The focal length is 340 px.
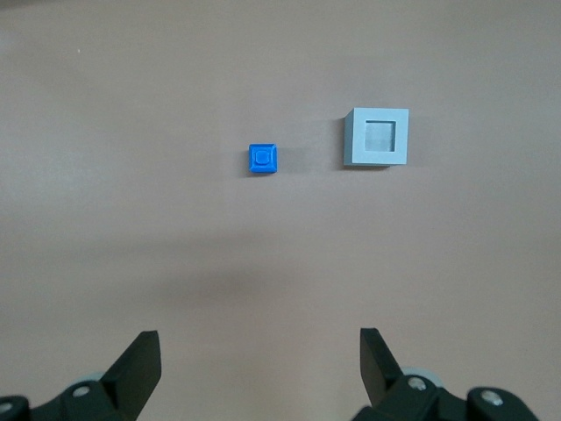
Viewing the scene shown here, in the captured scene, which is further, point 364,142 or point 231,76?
point 231,76

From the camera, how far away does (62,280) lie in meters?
0.65

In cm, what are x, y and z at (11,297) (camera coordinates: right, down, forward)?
(-52.9, 16.8, 64.9)

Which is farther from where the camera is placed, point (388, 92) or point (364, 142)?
point (388, 92)

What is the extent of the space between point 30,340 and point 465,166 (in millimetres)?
908

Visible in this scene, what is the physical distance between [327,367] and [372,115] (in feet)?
1.59

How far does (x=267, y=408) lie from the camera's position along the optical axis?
67.2 cm

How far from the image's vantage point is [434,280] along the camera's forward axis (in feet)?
2.15

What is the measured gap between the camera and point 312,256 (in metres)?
0.65

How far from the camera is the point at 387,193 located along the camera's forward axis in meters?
0.64

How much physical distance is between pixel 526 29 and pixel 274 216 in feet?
1.90

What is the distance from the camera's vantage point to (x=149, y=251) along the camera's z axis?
2.114 feet

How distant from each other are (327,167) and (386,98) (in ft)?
0.55

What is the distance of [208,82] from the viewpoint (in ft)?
2.04

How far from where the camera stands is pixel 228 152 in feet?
2.07

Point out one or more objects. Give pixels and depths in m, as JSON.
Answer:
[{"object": "counter", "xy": [132, 237], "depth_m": 0.642}]

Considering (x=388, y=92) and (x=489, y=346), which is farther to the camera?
(x=489, y=346)

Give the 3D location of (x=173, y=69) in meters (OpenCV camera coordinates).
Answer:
(-0.203, -0.260, 0.618)
